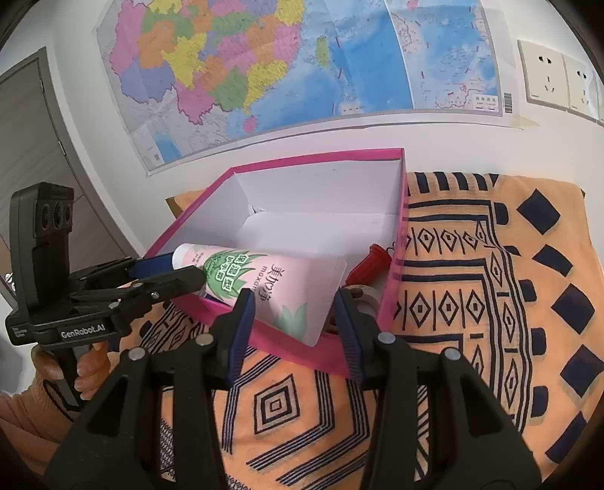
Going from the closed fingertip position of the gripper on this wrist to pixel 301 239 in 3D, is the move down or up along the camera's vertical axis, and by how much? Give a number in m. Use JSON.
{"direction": "up", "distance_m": 0.032}

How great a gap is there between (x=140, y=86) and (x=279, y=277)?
636 mm

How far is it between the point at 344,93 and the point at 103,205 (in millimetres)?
1440

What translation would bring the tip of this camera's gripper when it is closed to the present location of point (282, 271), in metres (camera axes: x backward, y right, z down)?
(-0.004, -0.007, -0.016)

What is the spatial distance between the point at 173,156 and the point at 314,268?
0.577m

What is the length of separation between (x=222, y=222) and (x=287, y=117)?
207mm

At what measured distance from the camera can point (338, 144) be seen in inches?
13.12

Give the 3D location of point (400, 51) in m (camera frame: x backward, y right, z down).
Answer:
(-0.196, 0.133, -0.231)

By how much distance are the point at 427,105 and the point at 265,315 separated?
0.304m

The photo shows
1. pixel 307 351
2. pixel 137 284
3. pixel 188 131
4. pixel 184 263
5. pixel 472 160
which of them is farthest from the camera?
pixel 188 131

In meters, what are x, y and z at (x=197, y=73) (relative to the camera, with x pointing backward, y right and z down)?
(-0.337, -0.184, -0.315)

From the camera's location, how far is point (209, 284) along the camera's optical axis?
15.6cm

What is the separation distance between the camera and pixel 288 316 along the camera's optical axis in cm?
12.2

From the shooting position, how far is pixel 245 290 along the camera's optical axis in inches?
4.43

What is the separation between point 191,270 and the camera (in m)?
0.151

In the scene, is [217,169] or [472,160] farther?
[217,169]

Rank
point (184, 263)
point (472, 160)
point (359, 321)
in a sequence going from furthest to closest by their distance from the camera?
point (472, 160)
point (184, 263)
point (359, 321)

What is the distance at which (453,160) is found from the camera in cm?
25.7

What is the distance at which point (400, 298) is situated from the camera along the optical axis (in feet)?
0.735

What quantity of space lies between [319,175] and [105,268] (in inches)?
11.54

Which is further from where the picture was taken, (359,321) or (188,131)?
(188,131)

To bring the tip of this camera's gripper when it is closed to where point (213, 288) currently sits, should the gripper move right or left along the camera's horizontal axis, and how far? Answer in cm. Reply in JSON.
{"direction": "left", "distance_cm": 5.7}

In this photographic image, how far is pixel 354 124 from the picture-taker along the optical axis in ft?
0.982

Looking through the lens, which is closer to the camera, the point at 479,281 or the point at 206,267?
the point at 206,267

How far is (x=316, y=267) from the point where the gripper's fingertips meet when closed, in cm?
2.3

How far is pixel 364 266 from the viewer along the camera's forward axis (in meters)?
0.244

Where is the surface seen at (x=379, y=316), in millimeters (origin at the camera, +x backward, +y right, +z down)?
(-114, 47, 43)
